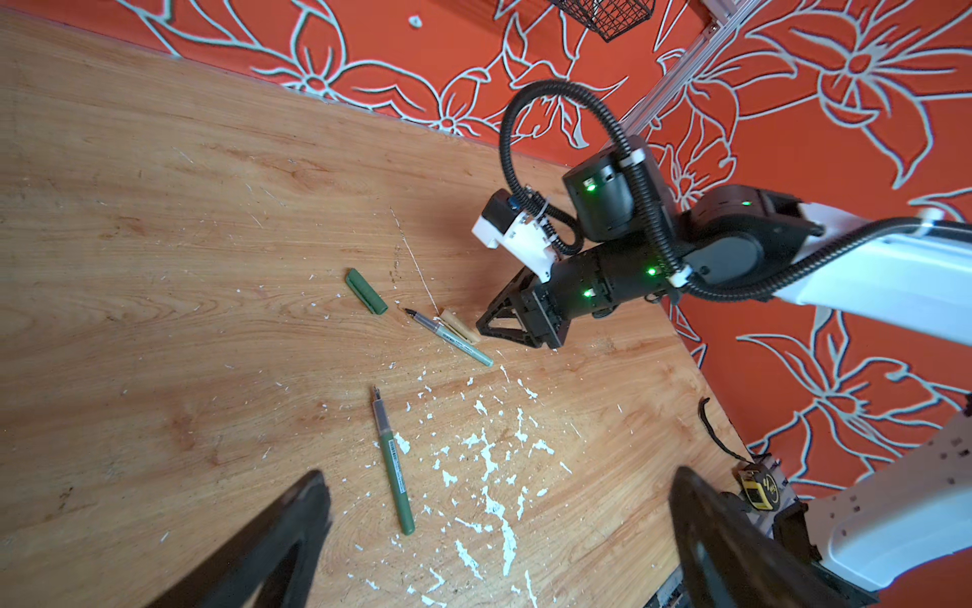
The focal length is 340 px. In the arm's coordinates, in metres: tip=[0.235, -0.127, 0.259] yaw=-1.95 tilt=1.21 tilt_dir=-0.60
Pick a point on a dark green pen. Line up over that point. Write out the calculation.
Dark green pen: at (390, 452)
Spot straight below the gripper: (329, 550)
Error right in the image ~ 0.030 m
Error up in the image ~ 0.068 m
Image right, in the arm's axes = (cos(yaw), sin(yaw)) = (cos(-1.95), sin(-1.95)) = (-0.370, -0.929)
Image up, in the arm's axes = (-sin(yaw), cos(yaw)) = (0.929, -0.370)
Move = error right * image right + error up * image up = 0.030 * (-0.370, -0.929) + 0.068 * (0.929, -0.370) = (0.052, -0.053) m
Goal = tip + move = (0.235, -0.127) + (0.052, -0.053) = (0.287, -0.180) m
Length of the move = sqrt(0.052**2 + (-0.053)**2) = 0.074 m
Lined up already (within 0.02 m)? 0.074 >= 0.02, so no
